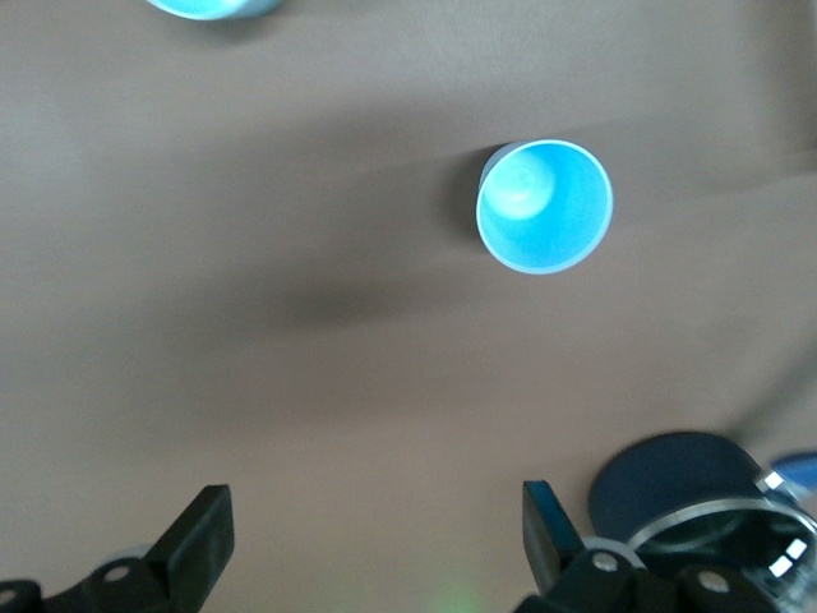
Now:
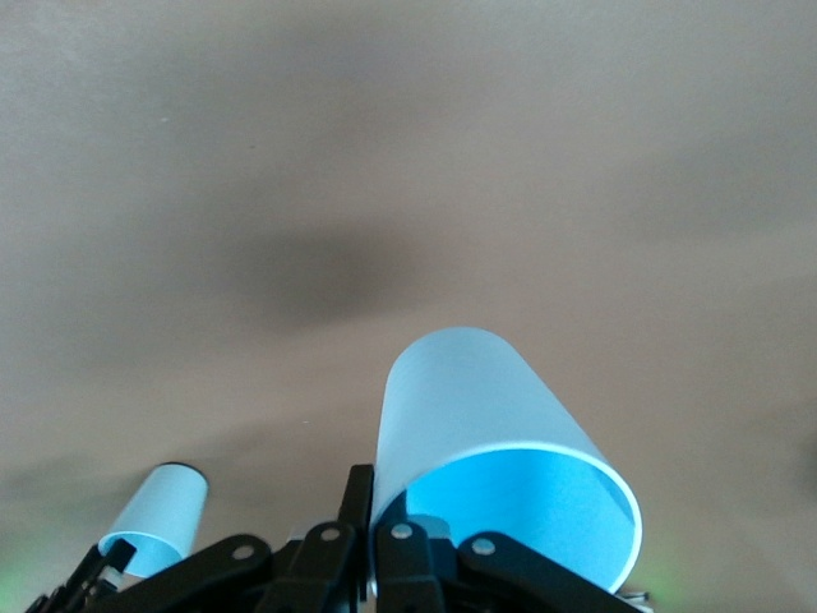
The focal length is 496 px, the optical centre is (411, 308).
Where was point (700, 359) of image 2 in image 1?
[435, 420]
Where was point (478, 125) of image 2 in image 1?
[192, 203]
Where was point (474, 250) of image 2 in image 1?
[210, 309]
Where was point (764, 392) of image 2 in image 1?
[503, 455]
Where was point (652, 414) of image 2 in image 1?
[407, 473]
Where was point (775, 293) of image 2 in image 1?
[482, 359]
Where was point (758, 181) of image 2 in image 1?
[436, 260]
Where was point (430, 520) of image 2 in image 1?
moved
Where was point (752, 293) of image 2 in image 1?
[462, 358]
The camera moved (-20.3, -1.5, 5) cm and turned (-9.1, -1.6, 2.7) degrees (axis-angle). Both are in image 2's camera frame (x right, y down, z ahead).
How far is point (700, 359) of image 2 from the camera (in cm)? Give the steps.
Same point in image 1: (435, 420)
Lens distortion: small
Without the rotation = (435, 420) rotated by (9.1, 1.6, -2.7) degrees = (452, 338)
Parallax in x = 452 - 700 = -248 px
Pixels from centre = 452 - 411 = 41 px
Depth = (focal length * move right - pixels from centre * move ahead) / parallax = (496 * (-20.3) - 41 * 5) / (-248) = (-10068.8 - 205) / (-248) = -10273.8 / (-248) = 41.4 cm
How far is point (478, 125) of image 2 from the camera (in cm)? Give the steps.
Same point in image 1: (192, 203)
Lens distortion: small
Without the rotation = (192, 203) rotated by (9.1, 1.6, -2.7) degrees = (192, 130)
Parallax in x = 192 - 478 = -286 px
Pixels from centre = 192 - 411 = -219 px
Depth = (focal length * move right - pixels from centre * move ahead) / parallax = (496 * (-20.3) - (-219) * 5) / (-286) = (-10068.8 - (-1095)) / (-286) = -8973.8 / (-286) = 31.4 cm
